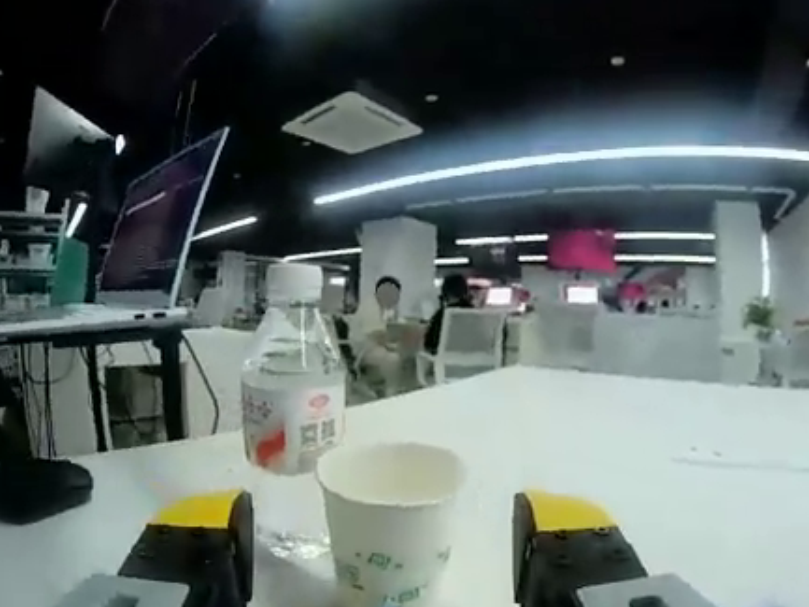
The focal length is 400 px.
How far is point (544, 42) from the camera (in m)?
2.019
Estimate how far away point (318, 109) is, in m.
2.988
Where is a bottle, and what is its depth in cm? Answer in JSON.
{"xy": [292, 374], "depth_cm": 19.9}
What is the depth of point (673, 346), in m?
1.038
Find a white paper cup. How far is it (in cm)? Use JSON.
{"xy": [408, 527], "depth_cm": 14.0}
